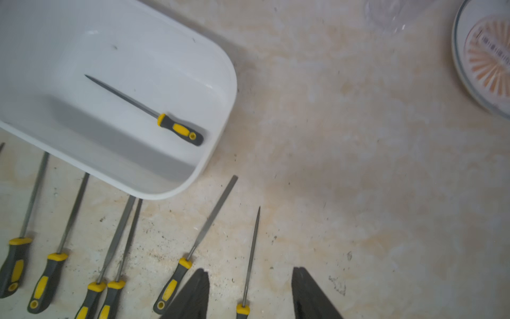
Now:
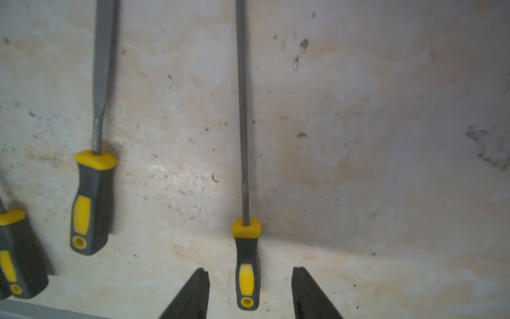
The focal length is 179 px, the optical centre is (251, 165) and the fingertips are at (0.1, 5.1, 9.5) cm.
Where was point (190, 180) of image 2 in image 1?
[221, 279]
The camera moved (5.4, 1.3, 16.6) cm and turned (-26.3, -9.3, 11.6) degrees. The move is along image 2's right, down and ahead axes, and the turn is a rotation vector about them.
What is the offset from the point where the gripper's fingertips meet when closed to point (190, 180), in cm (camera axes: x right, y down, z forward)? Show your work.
Same point in image 1: (221, 279)
Lens distortion: small
With the camera's turn undone = (221, 279) rotated by (26.3, 9.3, -11.6) degrees = (265, 185)
Shift in x = 265 − 190 = 75 px
Pixels from centre = 265 − 251 = 14 px
Depth = (focal length × move right − pixels from centre × move ahead) / shift = (179 × 5.4 − 14 × 16.6) / 75 = (966.6 − 232.4) / 75 = 734.2 / 75 = 9.8 cm
Right of the camera = (x − centre x) × depth / focal length = (190 − 251) × 9.8 / 179 = -3.3 cm
Down from the camera = (y − centre y) × depth / focal length = (180 − 165) × 9.8 / 179 = 0.8 cm
From the fingertips = (right, down, depth) − fingertips = (-3.3, 0.8, 9.8) − (0.1, 5.1, 9.5) = (-3.4, -4.3, 0.3) cm
Between the fingers? no
